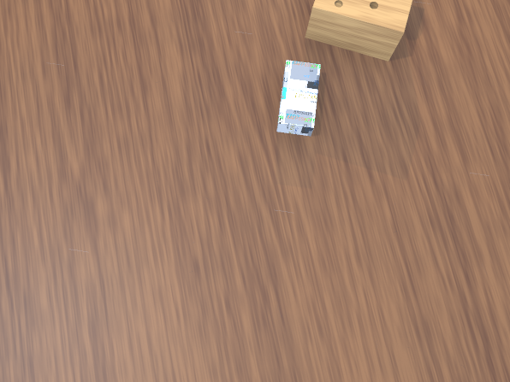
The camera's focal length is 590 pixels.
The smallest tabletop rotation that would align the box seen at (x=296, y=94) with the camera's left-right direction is 83 deg.
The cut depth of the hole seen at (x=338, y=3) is 0.004m.
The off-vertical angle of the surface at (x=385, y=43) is 0 deg.
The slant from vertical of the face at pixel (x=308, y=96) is 90 deg.
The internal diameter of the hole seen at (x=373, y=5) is 0.008m.
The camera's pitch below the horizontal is 74 deg.
